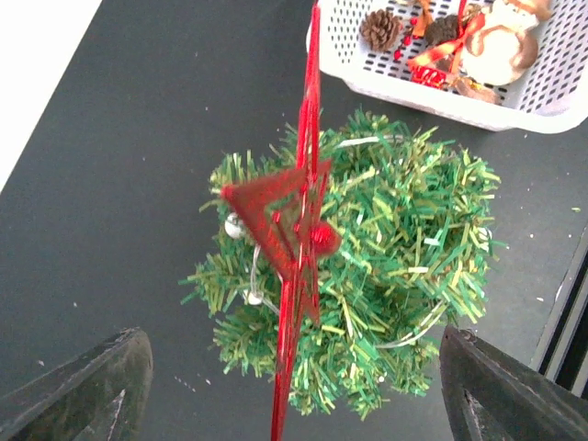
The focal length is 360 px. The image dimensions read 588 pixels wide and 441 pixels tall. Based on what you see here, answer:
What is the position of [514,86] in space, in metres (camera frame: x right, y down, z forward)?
(0.251, -0.156, 0.408)

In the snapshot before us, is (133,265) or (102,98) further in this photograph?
(102,98)

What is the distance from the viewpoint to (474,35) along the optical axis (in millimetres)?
410

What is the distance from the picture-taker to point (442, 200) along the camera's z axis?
0.528 ft

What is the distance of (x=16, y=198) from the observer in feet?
1.642

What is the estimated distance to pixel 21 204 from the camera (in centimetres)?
49.8

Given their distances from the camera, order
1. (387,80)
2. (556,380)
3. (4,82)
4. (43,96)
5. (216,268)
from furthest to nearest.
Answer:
1. (43,96)
2. (4,82)
3. (556,380)
4. (387,80)
5. (216,268)

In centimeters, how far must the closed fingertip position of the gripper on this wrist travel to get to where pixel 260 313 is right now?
16.2

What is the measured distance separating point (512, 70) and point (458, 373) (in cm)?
43.2

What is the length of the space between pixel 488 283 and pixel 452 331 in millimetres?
352

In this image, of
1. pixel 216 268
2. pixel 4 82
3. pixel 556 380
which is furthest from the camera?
pixel 4 82

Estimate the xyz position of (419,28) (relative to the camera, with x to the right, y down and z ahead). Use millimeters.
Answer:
(147, -231, 423)

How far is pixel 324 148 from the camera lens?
198mm

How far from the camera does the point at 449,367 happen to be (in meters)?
0.088

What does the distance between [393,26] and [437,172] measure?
0.290 m

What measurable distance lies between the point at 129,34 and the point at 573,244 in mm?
625

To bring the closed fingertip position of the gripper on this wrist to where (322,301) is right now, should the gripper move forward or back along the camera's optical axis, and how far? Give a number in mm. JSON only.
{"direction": "forward", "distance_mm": 82}

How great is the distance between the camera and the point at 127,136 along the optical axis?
19.19 inches

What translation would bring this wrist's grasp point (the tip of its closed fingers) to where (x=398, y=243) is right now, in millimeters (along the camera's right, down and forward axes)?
(47, -23, 72)

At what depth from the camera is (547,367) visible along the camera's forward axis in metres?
0.379

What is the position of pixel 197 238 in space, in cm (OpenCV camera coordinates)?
(-12.3, 1.9, 45.2)

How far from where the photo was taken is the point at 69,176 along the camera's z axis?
492 mm

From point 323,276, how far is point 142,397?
107 mm

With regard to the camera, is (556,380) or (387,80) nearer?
(387,80)

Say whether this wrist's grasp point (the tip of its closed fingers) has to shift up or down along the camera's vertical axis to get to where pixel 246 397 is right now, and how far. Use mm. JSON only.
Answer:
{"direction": "down", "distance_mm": 169}

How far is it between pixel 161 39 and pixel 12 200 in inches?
12.15

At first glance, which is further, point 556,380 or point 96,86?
point 96,86
